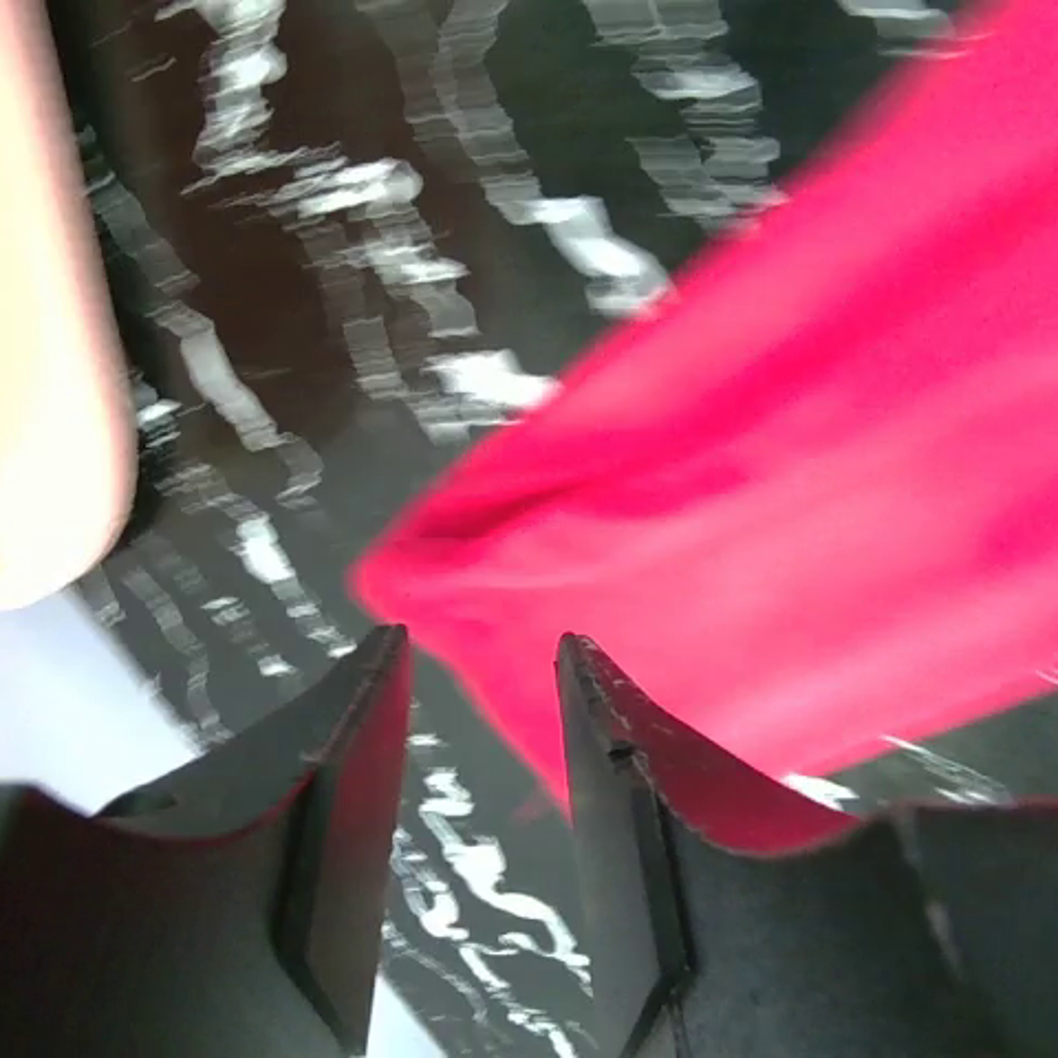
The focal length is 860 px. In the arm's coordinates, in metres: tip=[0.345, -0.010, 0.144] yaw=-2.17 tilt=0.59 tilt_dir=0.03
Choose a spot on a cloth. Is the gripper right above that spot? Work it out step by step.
Cloth: pixel (869, 490)
Where the gripper would land: (645, 446)
Gap right in the picture ≈ 0.065 m
Gap up in the picture ≈ -0.006 m
Picture right, in the arm's axes = (cos(yaw), sin(yaw)) = (cos(-2.17), sin(-2.17)) = (-0.564, -0.826)
Picture up, in the arm's axes = (-sin(yaw), cos(yaw)) = (0.826, -0.564)
Move = gap right × picture right + gap up × picture up = 0.065 × (-0.564, -0.826) + (-0.006) × (0.826, -0.564) = (-0.042, -0.050) m
New position = tip + move = (0.345, -0.010) + (-0.042, -0.050) = (0.303, -0.060) m
Length of the move = √((-0.042)² + (-0.050)²) = 0.065 m
Lined up (within 0.02 m)? 0.065 ≥ 0.02, so no
